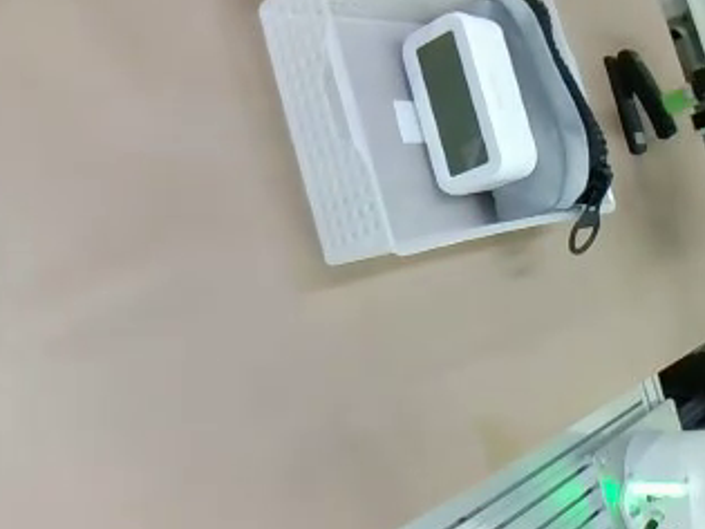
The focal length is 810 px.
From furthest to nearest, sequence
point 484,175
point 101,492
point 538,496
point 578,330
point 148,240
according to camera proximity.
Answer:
point 538,496 > point 578,330 > point 484,175 > point 148,240 > point 101,492

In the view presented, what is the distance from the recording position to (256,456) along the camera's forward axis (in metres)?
0.480

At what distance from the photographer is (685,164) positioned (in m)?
0.988

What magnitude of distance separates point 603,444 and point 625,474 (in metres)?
0.049

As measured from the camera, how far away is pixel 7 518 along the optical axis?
0.374 meters

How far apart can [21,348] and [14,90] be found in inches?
5.70

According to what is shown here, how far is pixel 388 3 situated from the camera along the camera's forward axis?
2.071 ft

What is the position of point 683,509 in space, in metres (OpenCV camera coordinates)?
(0.405, 0.301, 0.909)

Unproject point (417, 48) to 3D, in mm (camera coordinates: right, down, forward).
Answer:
(50, -176, 645)

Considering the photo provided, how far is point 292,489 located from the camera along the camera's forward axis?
1.610 ft

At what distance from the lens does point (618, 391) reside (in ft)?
2.485

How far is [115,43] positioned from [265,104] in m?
0.116

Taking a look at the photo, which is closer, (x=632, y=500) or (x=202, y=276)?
(x=202, y=276)

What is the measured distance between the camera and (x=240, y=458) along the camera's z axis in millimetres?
473

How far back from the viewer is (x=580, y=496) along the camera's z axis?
0.919 meters

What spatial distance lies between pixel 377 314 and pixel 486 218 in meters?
0.162

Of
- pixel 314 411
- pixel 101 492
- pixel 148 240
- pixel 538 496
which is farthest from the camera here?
pixel 538 496

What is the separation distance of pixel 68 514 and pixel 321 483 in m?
0.171

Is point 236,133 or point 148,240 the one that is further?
point 236,133

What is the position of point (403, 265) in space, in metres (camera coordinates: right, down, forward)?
(0.038, 0.001, 0.603)

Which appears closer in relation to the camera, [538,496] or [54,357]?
[54,357]

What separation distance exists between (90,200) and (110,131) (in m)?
0.046

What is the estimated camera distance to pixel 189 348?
46.9cm
